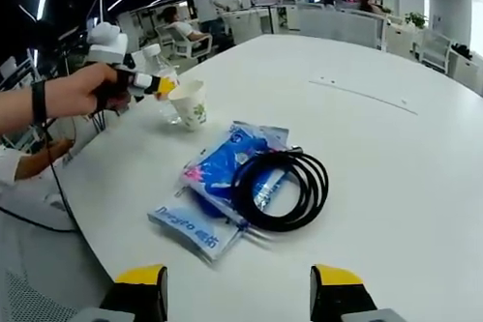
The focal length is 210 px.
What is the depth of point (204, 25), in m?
2.754
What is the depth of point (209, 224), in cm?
23.7
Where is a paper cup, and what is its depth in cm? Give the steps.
Pixel: (195, 117)
Endpoints: (177, 113), (204, 97)
Size in pixels = √((204 − 177)² + (113 − 97)²) = 31 px
True size ≈ 5.4 cm
Depth = focal length × true size / size in pixels = 210 × 5.4 / 31 = 36.6 cm
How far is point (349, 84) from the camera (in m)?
0.418
